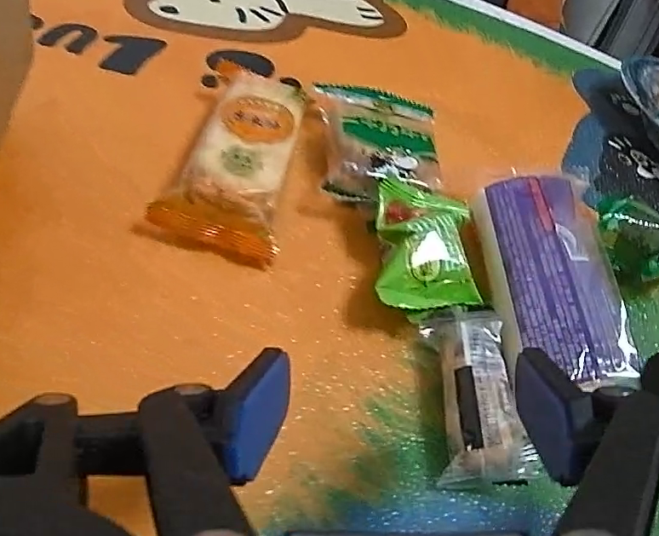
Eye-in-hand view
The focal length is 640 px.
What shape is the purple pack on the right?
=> It is a long, roughly rectangular block.
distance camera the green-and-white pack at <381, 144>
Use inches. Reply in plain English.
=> About 10.8 inches from the camera.
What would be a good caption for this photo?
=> A gripper reaches over small wrapped packets scattered on a colourful cartoon mat.
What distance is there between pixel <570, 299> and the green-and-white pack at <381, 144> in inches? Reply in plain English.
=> roughly 4.2 inches
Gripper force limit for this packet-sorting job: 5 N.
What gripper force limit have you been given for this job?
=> 5 N
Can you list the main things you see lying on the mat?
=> I see an orange and clear snack packet, some green packets, a purple and white pack, and a small clear packet with a black label.
